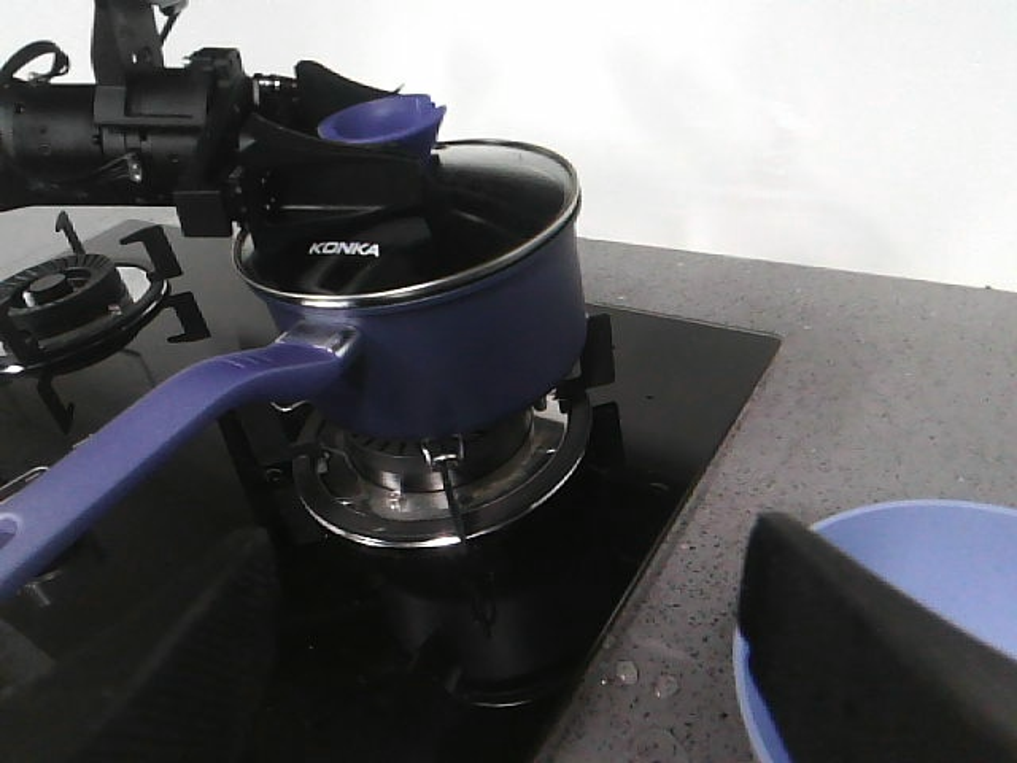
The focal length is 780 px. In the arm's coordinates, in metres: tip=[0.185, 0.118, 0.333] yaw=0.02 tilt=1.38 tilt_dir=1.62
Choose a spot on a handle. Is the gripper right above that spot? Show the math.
Handle: pixel (145, 437)
Where the gripper would land: below the picture
Error right in the picture ≈ -0.132 m
Error up in the picture ≈ 0.131 m
Picture right, in the arm's axes = (cos(yaw), sin(yaw)) = (cos(0.02), sin(0.02)) = (1.000, 0.020)
Picture up, in the arm's axes = (-sin(yaw), cos(yaw)) = (-0.020, 1.000)
Move = error right × picture right + error up × picture up = -0.132 × (1.000, 0.020) + 0.131 × (-0.020, 1.000) = (-0.135, 0.128) m
Target = tip + move = (0.185, 0.118) + (-0.135, 0.128) = (0.050, 0.246) m
Distance to move = √((-0.135)² + 0.128²) = 0.186 m
Lined up (within 0.02 m)? 0.186 ≥ 0.02, so no
